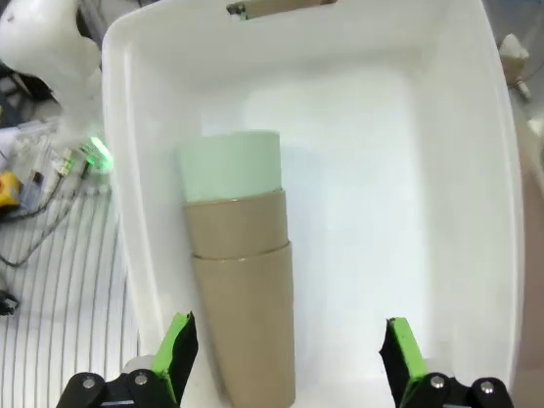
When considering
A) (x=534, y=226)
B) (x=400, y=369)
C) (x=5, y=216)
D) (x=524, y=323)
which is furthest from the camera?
(x=5, y=216)

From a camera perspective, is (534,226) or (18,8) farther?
(534,226)

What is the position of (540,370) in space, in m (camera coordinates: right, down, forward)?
(0.357, 0.216, 0.326)

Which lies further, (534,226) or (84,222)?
(84,222)

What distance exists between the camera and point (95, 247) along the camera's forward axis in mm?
590

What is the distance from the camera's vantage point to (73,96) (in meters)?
0.509

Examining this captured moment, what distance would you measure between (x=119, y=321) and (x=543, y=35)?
3.717 meters

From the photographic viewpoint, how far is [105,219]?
617mm

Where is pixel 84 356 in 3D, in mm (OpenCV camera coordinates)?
(-317, 258, 495)

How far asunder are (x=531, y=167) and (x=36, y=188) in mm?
970

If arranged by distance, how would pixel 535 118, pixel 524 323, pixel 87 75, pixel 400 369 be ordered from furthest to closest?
pixel 535 118
pixel 87 75
pixel 524 323
pixel 400 369

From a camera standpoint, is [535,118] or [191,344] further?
[535,118]

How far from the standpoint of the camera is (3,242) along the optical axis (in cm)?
59.7

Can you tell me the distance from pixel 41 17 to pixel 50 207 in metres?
0.415

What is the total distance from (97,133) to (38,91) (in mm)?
1670

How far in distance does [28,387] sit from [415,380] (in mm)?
672

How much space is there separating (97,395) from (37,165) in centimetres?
79.3

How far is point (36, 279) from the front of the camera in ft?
1.834

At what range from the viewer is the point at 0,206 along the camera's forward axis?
607 mm

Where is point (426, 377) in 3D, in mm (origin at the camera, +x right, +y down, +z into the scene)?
(46, 51, 88)

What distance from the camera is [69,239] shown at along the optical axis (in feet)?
1.963

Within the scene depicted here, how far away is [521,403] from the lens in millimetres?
309

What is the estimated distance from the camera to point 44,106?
176.3 cm
